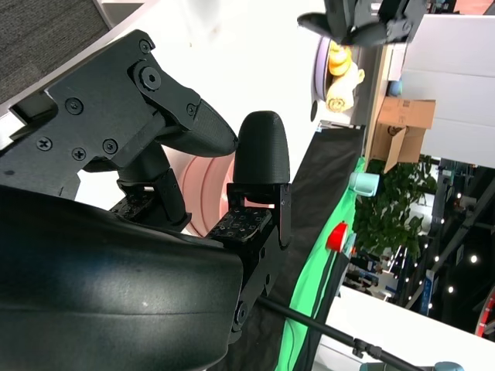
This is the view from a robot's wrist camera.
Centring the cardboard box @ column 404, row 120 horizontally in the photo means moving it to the left.
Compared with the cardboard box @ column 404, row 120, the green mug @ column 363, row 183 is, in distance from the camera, closer.
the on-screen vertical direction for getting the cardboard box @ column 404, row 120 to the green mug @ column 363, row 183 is down
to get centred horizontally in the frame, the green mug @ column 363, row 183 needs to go left.
